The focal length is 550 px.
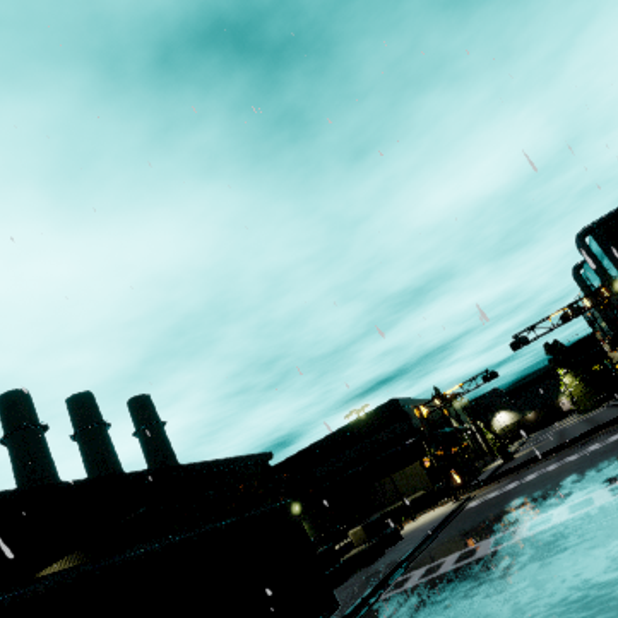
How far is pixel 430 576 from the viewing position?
18.7 meters

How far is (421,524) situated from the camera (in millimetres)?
37112

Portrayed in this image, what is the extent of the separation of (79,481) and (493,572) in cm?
2283

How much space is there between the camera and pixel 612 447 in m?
30.0

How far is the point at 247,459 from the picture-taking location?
45.1 m

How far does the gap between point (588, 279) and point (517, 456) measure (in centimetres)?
2426

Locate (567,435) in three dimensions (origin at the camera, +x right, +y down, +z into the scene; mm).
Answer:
(29273, 14620, 62595)

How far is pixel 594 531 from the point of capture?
13887 mm

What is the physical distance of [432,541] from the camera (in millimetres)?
27584

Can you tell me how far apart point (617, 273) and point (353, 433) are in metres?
29.2

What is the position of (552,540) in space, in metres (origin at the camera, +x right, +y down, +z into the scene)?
(6.77, 6.50, 15.22)

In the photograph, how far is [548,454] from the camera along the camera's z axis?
138 ft

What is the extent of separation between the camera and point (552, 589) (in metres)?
10.9

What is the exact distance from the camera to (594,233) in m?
51.4

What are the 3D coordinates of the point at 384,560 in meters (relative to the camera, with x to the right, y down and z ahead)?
(3.79, 12.79, 27.17)
